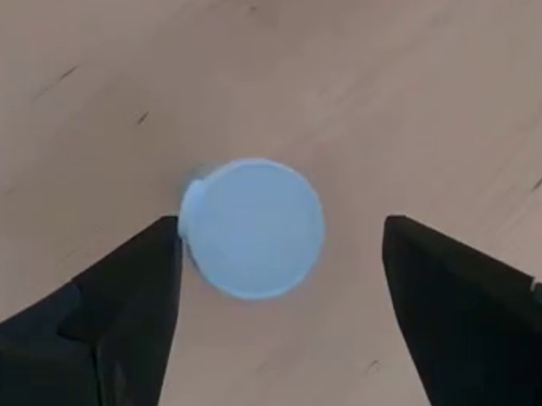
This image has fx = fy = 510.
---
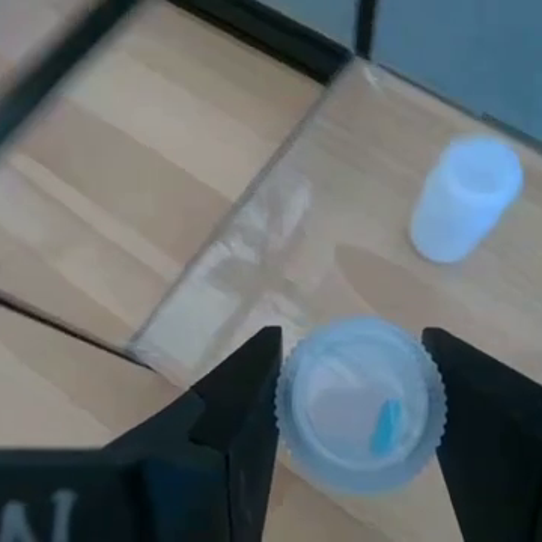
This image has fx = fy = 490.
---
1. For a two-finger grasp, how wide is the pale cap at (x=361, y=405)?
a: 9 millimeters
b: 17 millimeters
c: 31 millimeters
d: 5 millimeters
c
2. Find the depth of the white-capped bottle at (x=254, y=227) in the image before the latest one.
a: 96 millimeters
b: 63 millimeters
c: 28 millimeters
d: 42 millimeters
a
